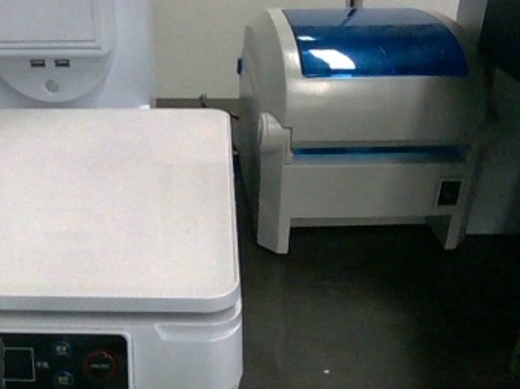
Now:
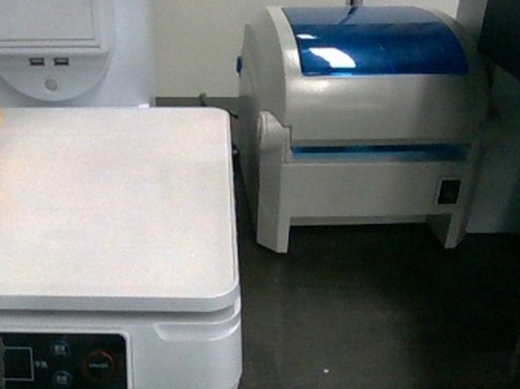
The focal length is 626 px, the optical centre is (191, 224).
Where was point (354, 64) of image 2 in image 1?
[354, 65]
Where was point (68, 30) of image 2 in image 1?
[69, 31]
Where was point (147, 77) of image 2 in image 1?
[148, 79]
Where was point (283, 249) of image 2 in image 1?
[283, 250]
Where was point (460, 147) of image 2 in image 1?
[460, 148]
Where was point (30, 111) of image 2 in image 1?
[31, 113]
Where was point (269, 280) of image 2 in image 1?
[269, 281]
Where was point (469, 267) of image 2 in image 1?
[469, 268]
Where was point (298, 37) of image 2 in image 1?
[299, 39]
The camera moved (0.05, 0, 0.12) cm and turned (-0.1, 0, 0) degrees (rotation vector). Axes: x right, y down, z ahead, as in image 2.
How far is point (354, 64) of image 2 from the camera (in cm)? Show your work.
Same point in image 1: (354, 65)
Lens distortion: small
With the camera's turn undone = (354, 65) rotated by (0.1, 0, 0) degrees = (354, 64)
Shift in x = 354 - 354 = 0 px, too small to triangulate
Depth: about 45.9 cm
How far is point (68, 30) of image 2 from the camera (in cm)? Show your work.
Same point in image 1: (69, 31)
Lens distortion: small
With the camera's turn undone = (69, 31) rotated by (0.1, 0, 0) degrees = (69, 30)
Shift in x = 69 - 68 = 1 px, too small to triangulate
Depth: about 57.5 cm
